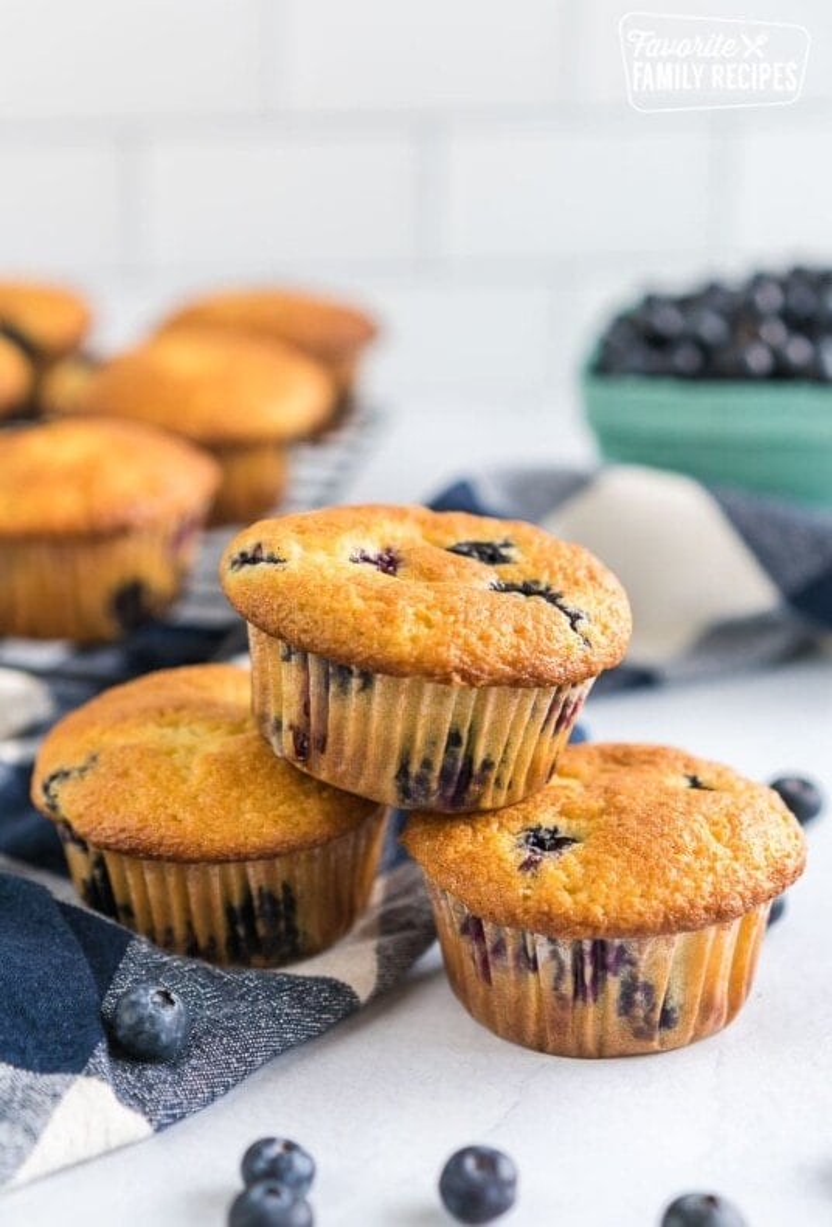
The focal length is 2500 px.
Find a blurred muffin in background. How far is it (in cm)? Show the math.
Location: (216, 406)
Edge pixels: (76, 375), (309, 434)
Apparent size = sqrt((309 - 76)^2 + (434 - 375)^2) = 240 px
Actual size ≈ 6.8 cm
Distance from the camera = focal length * actual size / apparent size = 2500 * 6.8 / 240 = 70.8 cm
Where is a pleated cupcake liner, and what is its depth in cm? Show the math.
Location: (410, 729)
Edge pixels: (255, 704), (556, 757)
Apparent size = sqrt((556 - 255)^2 + (757 - 704)^2) = 306 px
Actual size ≈ 5.5 cm
Distance from the camera = focal length * actual size / apparent size = 2500 * 5.5 / 306 = 44.9 cm
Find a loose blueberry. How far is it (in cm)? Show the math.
Location: (151, 1022)
Edge pixels: (126, 991), (177, 1055)
Apparent size = sqrt((177 - 126)^2 + (1055 - 991)^2) = 82 px
Actual size ≈ 1.4 cm
Distance from the camera = focal length * actual size / apparent size = 2500 * 1.4 / 82 = 42.7 cm
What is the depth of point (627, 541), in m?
0.623
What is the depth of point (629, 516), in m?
0.627
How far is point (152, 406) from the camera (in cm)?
69.7
